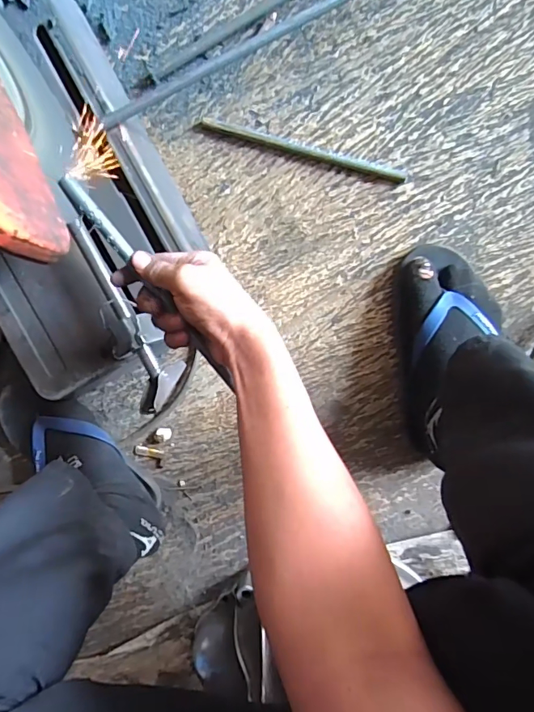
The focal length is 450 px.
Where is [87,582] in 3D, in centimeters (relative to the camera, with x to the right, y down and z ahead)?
(-15.8, 19.9, 39.8)

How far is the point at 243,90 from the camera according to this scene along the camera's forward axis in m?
0.539

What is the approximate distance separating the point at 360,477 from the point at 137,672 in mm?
426

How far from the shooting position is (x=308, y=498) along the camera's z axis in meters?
0.270

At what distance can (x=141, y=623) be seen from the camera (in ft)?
2.131

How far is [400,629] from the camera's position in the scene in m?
0.230

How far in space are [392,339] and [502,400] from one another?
0.858ft

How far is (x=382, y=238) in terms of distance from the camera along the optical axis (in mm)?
545

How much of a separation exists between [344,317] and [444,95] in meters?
0.275

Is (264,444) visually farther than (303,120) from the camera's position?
No

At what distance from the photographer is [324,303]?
1.848ft

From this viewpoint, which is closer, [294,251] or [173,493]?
[294,251]

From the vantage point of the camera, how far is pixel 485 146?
52.0cm

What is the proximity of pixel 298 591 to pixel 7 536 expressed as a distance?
0.930 feet

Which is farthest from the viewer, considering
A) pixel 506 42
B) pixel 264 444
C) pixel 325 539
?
pixel 506 42

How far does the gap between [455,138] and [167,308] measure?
395 millimetres

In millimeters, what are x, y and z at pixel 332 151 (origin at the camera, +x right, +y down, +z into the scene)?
(77, -241, 534)

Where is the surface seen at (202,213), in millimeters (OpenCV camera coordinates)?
(-80, -178, 564)

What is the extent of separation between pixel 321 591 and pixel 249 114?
0.515 meters

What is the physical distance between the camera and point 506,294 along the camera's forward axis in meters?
0.536

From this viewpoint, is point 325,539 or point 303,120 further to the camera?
point 303,120

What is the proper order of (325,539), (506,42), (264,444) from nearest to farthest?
1. (325,539)
2. (264,444)
3. (506,42)

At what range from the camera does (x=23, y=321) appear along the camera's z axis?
53.8 cm
